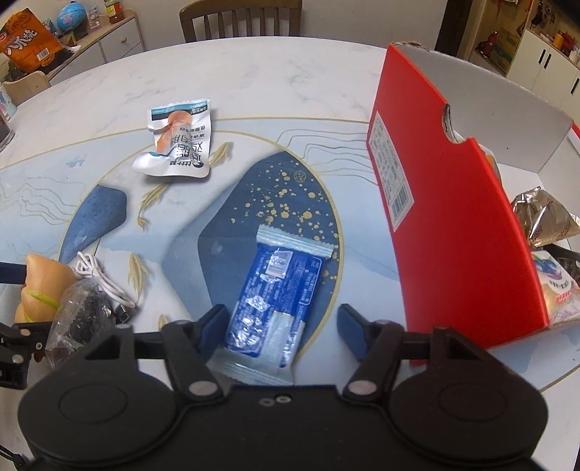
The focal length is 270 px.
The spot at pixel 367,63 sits 12.8 inches from the camera.
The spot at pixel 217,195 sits 7.9 inches from the camera.
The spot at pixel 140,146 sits 9.2 inches from the camera.
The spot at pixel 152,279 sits 6.6 inches from the camera.
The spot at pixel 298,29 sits 29.0 inches from the camera.
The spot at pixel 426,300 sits 5.0 inches from the camera.
